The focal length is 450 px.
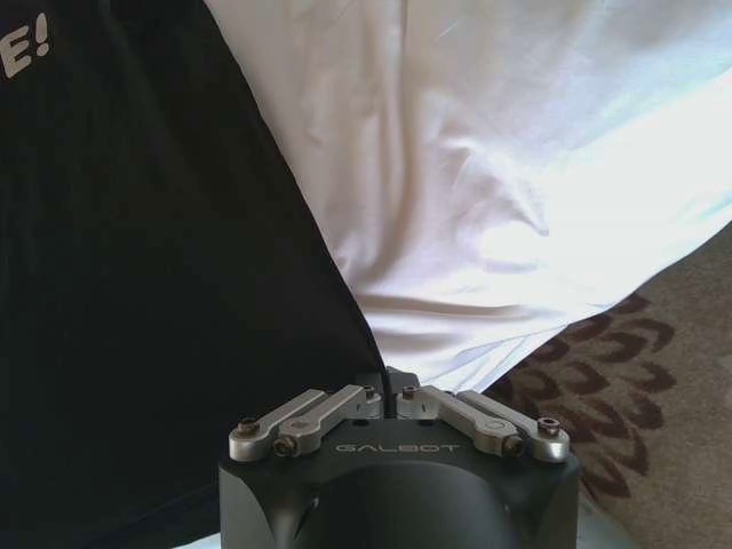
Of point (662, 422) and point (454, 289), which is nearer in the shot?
point (454, 289)

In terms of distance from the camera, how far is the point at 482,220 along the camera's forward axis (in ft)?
0.967

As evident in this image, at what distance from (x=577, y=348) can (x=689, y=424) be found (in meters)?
0.259

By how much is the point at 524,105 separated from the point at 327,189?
13.5 centimetres

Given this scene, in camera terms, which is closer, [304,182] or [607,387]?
[304,182]

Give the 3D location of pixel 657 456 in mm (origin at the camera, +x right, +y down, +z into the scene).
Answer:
(629, 378, 939)

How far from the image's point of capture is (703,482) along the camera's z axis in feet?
2.934

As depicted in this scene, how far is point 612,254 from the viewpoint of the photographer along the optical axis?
319mm

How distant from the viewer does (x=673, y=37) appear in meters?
0.260

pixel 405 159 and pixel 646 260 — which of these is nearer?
pixel 405 159

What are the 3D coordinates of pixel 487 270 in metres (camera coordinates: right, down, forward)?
(0.086, -0.005, 0.303)

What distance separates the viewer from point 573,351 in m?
1.056

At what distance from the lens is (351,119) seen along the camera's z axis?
28.7 centimetres

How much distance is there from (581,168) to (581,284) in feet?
0.274

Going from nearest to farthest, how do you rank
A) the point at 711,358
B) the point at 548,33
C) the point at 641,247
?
the point at 548,33 < the point at 641,247 < the point at 711,358

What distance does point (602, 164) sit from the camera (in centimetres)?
29.0

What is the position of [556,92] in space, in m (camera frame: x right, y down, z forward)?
(0.122, -0.116, 0.275)

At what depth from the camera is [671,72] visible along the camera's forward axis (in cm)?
27.2

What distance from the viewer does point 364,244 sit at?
0.300 m

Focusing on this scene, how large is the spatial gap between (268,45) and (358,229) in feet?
0.474

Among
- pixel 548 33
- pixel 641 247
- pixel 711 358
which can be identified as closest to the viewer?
pixel 548 33

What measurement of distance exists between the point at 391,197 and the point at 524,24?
13.1cm

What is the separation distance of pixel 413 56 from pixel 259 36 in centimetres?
11.5
